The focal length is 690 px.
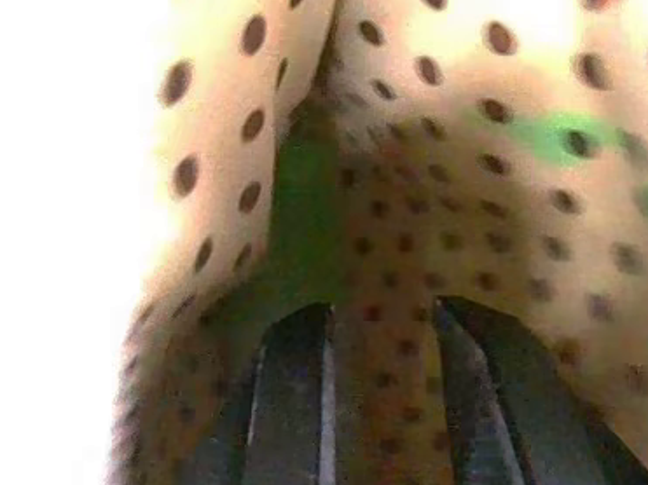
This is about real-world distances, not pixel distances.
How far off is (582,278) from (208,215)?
0.154ft

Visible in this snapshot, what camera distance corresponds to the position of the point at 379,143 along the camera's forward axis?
0.103 m

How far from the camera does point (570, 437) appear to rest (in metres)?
0.067

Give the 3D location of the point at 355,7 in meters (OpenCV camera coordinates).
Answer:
(0.004, -0.029, 0.087)

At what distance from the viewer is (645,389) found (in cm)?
7.4

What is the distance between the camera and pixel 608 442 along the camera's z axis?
0.067 metres

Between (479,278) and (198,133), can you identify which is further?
(479,278)

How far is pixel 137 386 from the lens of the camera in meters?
0.074

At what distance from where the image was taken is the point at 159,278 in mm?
70

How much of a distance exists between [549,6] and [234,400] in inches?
2.11

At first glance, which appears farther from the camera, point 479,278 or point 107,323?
point 479,278

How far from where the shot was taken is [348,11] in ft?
0.286

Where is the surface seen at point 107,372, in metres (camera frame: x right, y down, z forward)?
(-0.021, 0.013, 0.068)

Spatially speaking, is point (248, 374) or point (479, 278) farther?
point (479, 278)

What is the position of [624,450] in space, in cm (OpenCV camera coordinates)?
(3.0, 2.1, 6.6)

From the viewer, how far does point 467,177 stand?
94 millimetres

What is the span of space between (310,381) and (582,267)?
0.126ft

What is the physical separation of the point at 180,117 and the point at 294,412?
3.1 cm

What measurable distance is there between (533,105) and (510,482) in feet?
0.148

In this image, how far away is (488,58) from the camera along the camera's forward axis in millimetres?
83

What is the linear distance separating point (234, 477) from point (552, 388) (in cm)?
3.5
